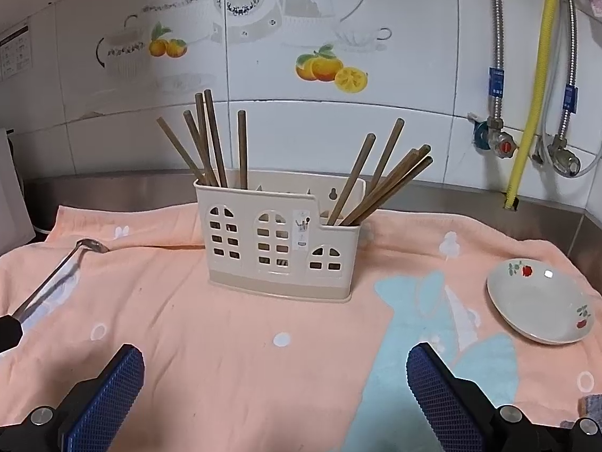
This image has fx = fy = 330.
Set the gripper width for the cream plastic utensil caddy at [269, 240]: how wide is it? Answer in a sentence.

For the cream plastic utensil caddy at [269, 240], the width is 19 cm.

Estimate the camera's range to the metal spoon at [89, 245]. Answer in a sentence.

From the viewpoint of this photo, the metal spoon at [89, 245] is 47 cm away.

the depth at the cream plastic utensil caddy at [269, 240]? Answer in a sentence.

The cream plastic utensil caddy at [269, 240] lies at roughly 38 cm from the camera.

